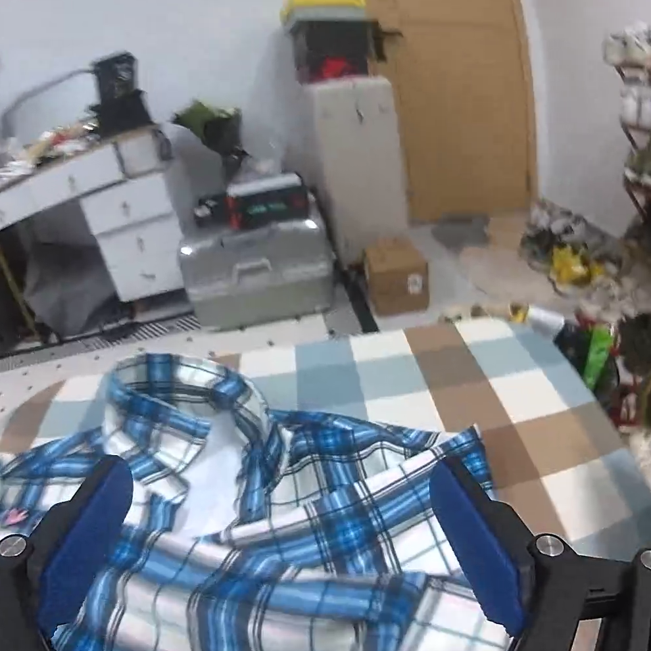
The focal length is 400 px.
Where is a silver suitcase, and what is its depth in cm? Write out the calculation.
Position in the image: (270, 273)
Edge pixels: (186, 291), (333, 254)
Size in pixels = sqrt((333 - 186)^2 + (291 - 254)^2) = 152 px
True size: about 46.9 cm
Depth = focal length * true size / size in pixels = 400 * 46.9 / 152 = 123.4 cm
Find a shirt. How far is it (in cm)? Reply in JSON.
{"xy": [332, 590], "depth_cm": 19.0}
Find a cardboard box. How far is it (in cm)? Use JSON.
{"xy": [394, 267], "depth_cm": 116.0}
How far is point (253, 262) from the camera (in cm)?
120.0
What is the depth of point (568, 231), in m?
1.396
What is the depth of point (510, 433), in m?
0.305
